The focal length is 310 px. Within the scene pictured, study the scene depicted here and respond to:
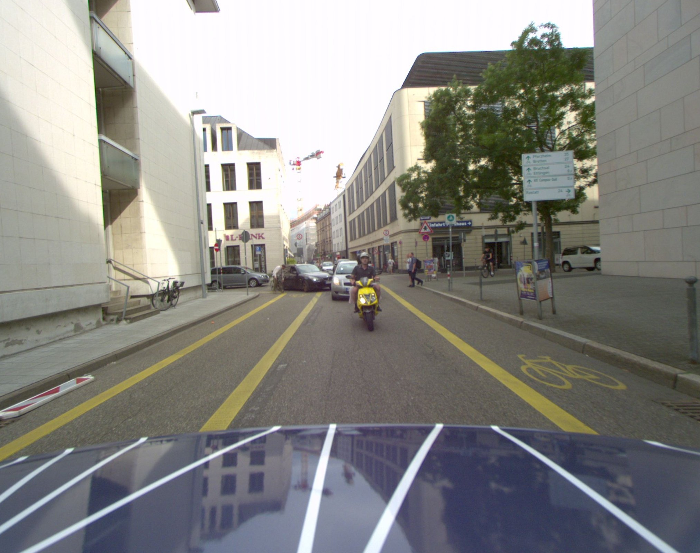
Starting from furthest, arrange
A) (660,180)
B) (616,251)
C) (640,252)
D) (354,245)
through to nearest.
(354,245) > (616,251) > (640,252) > (660,180)

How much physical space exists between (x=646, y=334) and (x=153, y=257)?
1267cm

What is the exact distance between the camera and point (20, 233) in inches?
221

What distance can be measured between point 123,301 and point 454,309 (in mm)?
10349

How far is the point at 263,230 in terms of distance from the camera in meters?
29.2

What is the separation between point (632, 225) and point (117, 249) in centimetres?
1839

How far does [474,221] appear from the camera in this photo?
3121 cm

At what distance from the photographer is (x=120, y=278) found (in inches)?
385

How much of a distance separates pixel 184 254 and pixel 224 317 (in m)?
4.17

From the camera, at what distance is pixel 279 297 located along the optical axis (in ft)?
49.6

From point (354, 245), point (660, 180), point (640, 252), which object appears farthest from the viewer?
point (354, 245)

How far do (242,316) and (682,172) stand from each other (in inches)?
591

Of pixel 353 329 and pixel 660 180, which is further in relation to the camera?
pixel 660 180

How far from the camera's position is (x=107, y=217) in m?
9.57

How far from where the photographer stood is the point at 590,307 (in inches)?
323

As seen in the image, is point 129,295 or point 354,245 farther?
point 354,245

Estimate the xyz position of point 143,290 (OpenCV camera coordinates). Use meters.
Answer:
(-6.74, 0.45, 9.83)

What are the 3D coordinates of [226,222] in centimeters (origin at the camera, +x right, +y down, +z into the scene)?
(-1188, -513, 2924)

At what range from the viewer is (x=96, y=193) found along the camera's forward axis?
7648 mm

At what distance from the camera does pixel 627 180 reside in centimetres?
1255

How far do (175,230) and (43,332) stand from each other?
259 inches

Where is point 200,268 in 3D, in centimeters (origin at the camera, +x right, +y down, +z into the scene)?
(-706, -36, 1433)

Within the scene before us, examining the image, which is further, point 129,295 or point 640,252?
point 640,252
